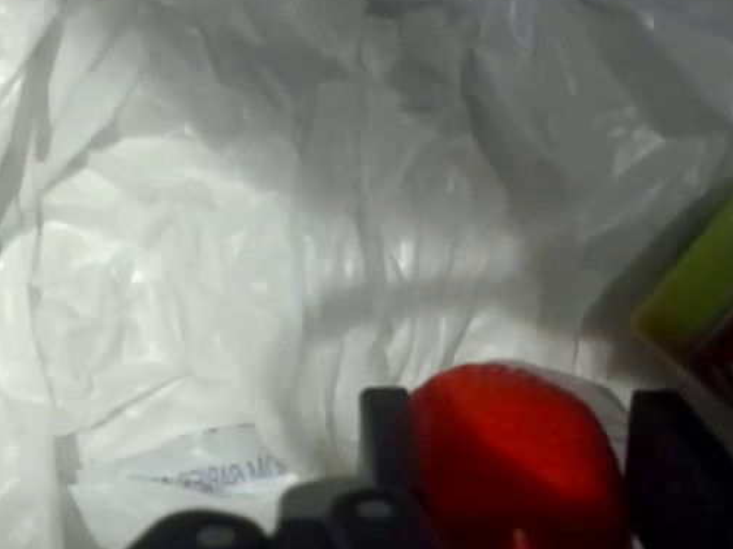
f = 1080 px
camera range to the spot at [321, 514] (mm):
134
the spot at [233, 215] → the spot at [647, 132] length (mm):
76
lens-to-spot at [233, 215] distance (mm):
203
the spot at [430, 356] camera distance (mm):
197
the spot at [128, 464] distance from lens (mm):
210
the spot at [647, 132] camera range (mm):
191
